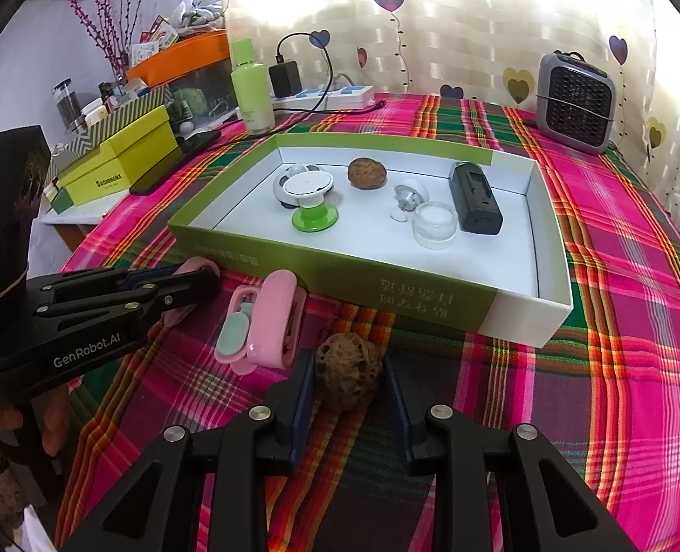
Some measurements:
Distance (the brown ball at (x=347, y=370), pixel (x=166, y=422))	0.104 meters
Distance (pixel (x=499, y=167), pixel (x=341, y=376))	0.196 meters
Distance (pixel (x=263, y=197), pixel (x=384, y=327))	0.162 meters
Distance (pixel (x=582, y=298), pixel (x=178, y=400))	0.238 meters
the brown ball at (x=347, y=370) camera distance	0.104 meters
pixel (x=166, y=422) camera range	0.116 meters
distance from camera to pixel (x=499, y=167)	0.190 meters
